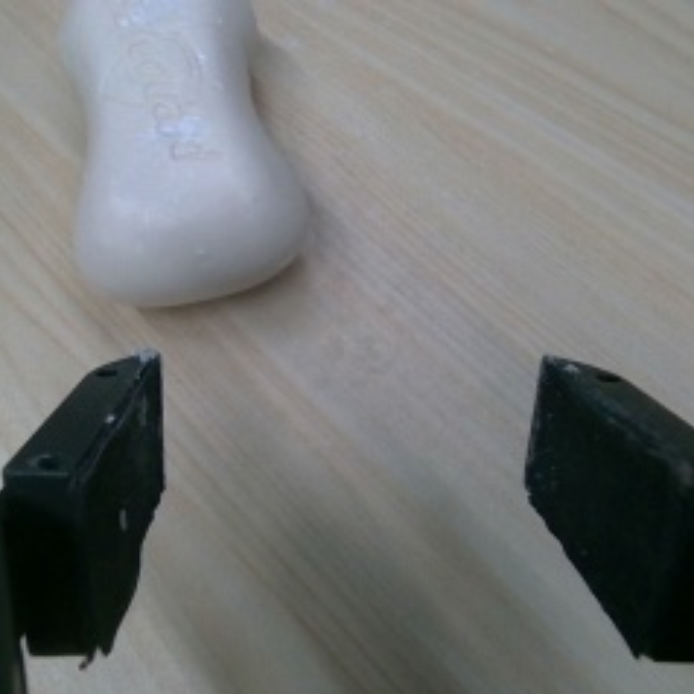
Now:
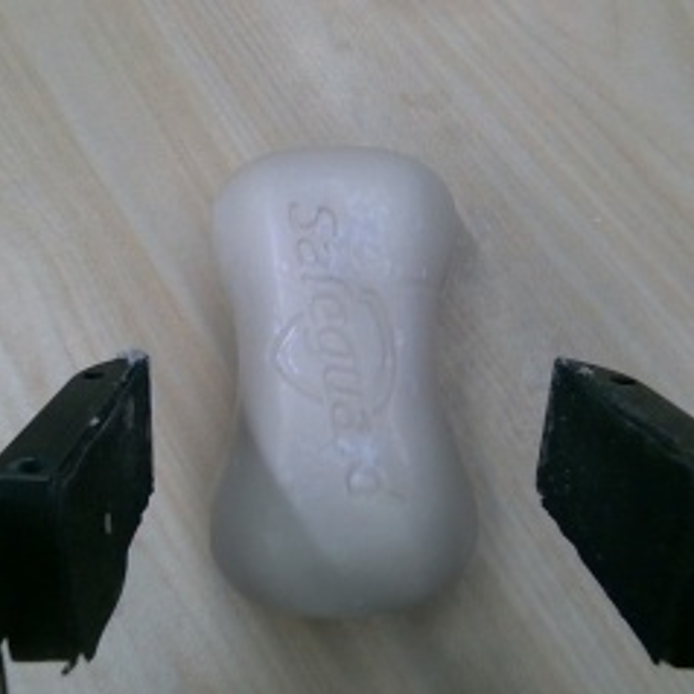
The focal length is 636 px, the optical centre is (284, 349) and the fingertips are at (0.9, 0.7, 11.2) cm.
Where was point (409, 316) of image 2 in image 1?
[209, 45]
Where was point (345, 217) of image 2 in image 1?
out of view
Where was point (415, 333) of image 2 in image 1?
[215, 54]
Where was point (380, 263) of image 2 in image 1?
[181, 16]
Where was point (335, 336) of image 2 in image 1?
[150, 65]
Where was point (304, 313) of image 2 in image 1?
[124, 57]
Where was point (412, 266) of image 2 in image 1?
[208, 15]
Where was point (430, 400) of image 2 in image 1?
[240, 100]
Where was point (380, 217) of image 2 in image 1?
out of view
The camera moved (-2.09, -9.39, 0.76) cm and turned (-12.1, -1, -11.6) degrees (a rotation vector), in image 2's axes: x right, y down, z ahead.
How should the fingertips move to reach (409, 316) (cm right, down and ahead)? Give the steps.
Match in image 1: (209, 45)
Lens distortion: small
With the camera's turn undone = (209, 45) rotated by (12.1, 1, 11.6) degrees = (297, -150)
Shift in y = -150 - 316 = -466 px
Pixels from centre = -150 - 349 = -499 px
Depth = (focal length · move down - pixels from centre · move ahead) / shift = (636 · (-9.39) - (-499) · 0.76) / (-466) = (-5972.04 - (-379.24)) / (-466) = -5592.8 / (-466) = 12.0 cm
Right of the camera = (x - centre x) · depth / focal length = (409 - 284) · 12.0 / 636 = 2.4 cm
Down from the camera = (y - centre y) · depth / focal length = (316 - 349) · 12.0 / 636 = -0.6 cm
Offset = (right, down, depth) - fingertips = (2.4, -0.6, 12.0) - (0.9, 0.7, 11.2) = (1.5, -1.3, 0.8) cm
Would closing now pinch that exact spot? maybe
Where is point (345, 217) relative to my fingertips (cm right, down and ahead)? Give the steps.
Match in image 1: out of view, so can't triangulate
Depth by eye ≈ 12.2 cm
Right of the camera = (x - centre x) · depth / focal length = (345 - 284) · 12.2 / 636 = 1.2 cm
Down from the camera = (y - centre y) · depth / focal length = (217 - 349) · 12.2 / 636 = -2.5 cm
Offset = (right, down, depth) - fingertips = (1.2, -2.5, 12.2) - (0.9, 0.7, 11.2) = (0.3, -3.2, 1.0) cm
Would closing now pinch that exact spot? no
